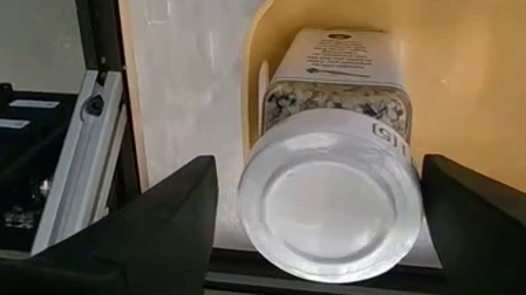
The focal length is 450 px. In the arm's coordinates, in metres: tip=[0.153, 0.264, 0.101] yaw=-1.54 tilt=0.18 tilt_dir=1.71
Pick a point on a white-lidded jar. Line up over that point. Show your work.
White-lidded jar: pixel (331, 172)
Where the gripper would land: (325, 172)
Offset right in the picture ~ 0.002 m
Offset up in the picture ~ 0.002 m
Picture right, in the arm's axes = (cos(yaw), sin(yaw)) = (cos(-1.54), sin(-1.54)) = (0.031, -1.000)
Picture up, in the arm's axes = (-sin(yaw), cos(yaw)) = (1.000, 0.031)
Move = offset right * picture right + offset up * picture up = 0.002 * (0.031, -1.000) + 0.002 * (1.000, 0.031) = (0.002, -0.002) m
New position = tip + move = (0.153, 0.264) + (0.002, -0.002) = (0.155, 0.262) m
Distance to move = sqrt(0.002**2 + (-0.002)**2) = 0.003 m
Lined up before moving (within 0.02 m)? 0.003 < 0.02, so yes
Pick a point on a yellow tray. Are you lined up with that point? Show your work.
Yellow tray: pixel (521, 96)
Where the gripper would land: (325, 172)
Offset right in the picture ~ 0.081 m
Offset up in the picture ~ -0.016 m (measured parallel to the ground, though from here the point appears above the landing spot)
Picture right, in the arm's axes = (cos(yaw), sin(yaw)) = (cos(-1.54), sin(-1.54)) = (0.031, -1.000)
Picture up, in the arm's axes = (-sin(yaw), cos(yaw)) = (1.000, 0.031)
Move = offset right * picture right + offset up * picture up = 0.081 * (0.031, -1.000) + (-0.016) * (1.000, 0.031) = (-0.013, -0.081) m
New position = tip + move = (0.153, 0.264) + (-0.013, -0.081) = (0.140, 0.183) m
Distance to move = sqrt((-0.013)**2 + (-0.081)**2) = 0.082 m
Lined up (within 0.02 m)? 0.082 >= 0.02, so no
